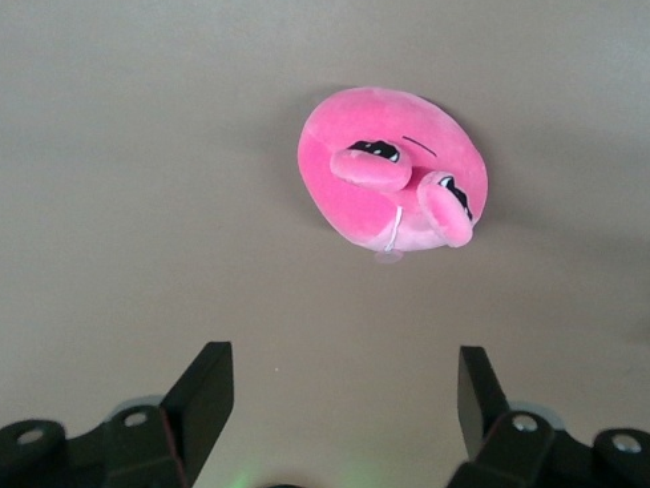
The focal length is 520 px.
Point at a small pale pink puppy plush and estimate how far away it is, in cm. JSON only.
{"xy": [392, 170], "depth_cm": 37.9}
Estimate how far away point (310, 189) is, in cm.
48.4
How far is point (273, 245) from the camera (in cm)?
59.1
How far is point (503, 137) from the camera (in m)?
0.55
